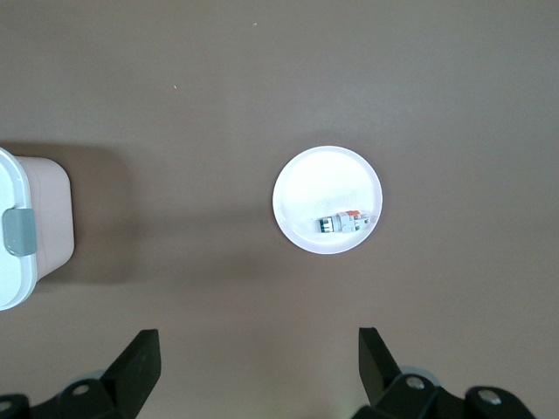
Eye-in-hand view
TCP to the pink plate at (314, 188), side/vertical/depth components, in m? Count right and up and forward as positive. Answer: (0.073, 0.050, 0.429)
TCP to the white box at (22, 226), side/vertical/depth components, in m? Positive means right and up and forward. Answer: (-0.336, 0.005, 0.293)
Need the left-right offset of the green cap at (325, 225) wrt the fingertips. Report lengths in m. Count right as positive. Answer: 0.088
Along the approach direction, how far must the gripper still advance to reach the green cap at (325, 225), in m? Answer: 0.407
